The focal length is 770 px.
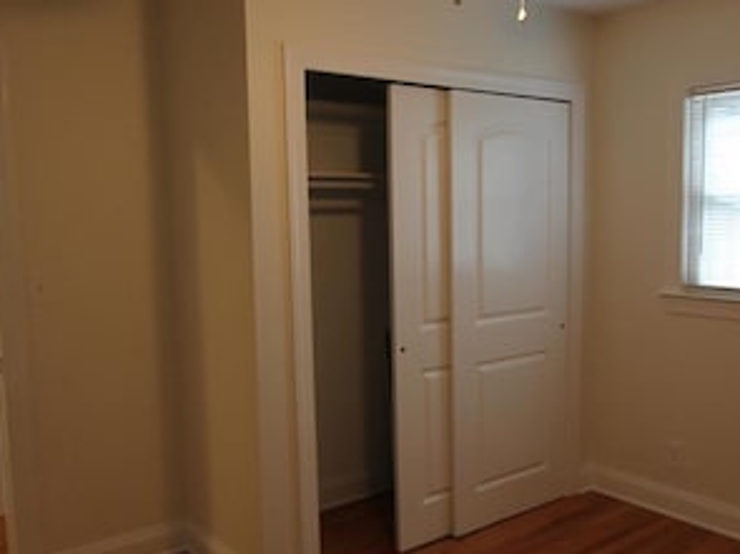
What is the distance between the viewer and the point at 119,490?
10.8 feet

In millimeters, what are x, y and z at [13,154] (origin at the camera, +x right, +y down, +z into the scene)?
(-1301, -451, 2997)

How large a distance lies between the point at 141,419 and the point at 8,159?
3.76ft

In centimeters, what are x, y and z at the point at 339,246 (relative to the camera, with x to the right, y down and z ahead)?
(-14, -15, 393)

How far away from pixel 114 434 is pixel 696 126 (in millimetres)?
2839

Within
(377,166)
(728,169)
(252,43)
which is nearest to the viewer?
(252,43)

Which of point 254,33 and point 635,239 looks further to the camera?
point 635,239

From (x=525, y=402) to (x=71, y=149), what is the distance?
7.38 feet

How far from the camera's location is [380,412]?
13.4 ft

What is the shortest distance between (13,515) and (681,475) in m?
2.84

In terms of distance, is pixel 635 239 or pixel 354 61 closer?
pixel 354 61

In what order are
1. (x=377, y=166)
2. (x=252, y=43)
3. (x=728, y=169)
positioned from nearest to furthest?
(x=252, y=43), (x=728, y=169), (x=377, y=166)

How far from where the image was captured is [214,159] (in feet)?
9.73

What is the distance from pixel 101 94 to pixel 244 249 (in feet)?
3.05

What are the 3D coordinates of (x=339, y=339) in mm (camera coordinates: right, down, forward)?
(-140, 324, 3959)

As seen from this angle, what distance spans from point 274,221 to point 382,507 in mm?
1777

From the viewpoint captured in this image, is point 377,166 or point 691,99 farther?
point 377,166

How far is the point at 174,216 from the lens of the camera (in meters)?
3.31

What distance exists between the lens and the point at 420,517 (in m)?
3.33

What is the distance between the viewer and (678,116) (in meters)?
3.39

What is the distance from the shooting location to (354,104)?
386 cm

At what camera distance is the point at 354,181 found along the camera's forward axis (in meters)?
3.75

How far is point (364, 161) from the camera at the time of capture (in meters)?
3.92
